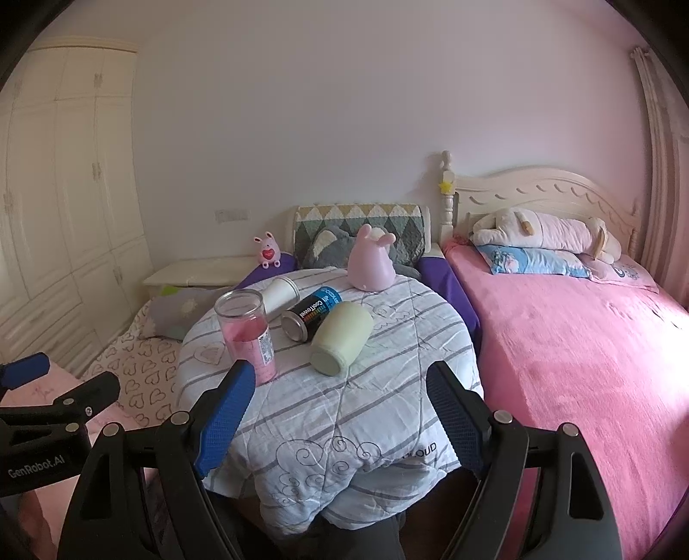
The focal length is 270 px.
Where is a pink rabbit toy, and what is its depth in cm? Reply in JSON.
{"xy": [369, 269], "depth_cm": 58.3}
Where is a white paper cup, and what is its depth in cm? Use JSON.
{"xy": [280, 294], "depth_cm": 51.4}
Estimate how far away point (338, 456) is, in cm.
26.6
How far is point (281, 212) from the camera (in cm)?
149.1
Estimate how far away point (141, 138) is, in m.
1.340
